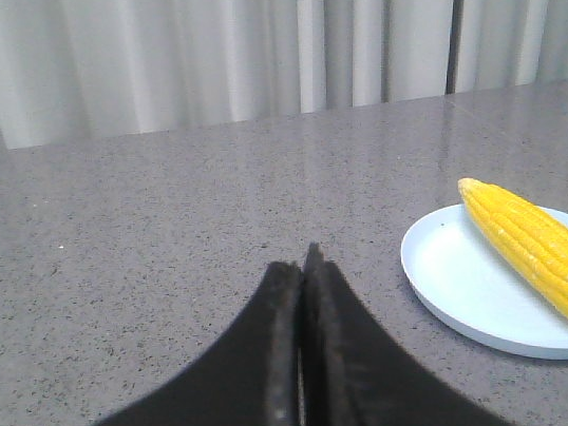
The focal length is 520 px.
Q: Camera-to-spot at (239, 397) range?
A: 0.067 m
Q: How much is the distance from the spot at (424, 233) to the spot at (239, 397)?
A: 0.408 m
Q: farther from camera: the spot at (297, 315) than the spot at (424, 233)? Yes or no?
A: no
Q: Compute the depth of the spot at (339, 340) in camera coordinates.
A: 0.084 m
